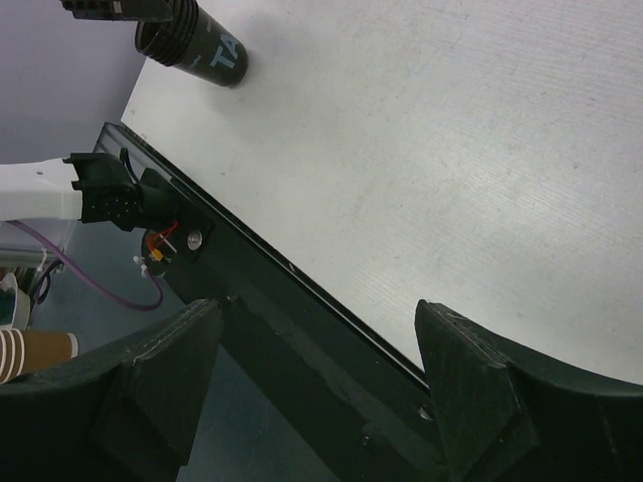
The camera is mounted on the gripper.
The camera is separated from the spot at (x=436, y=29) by 40 centimeters.
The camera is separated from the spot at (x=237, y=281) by 52 centimeters.
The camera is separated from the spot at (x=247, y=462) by 48 centimeters.
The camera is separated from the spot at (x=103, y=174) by 49 centimeters.
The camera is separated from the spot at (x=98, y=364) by 8 centimeters.
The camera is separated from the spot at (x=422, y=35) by 41 centimeters.
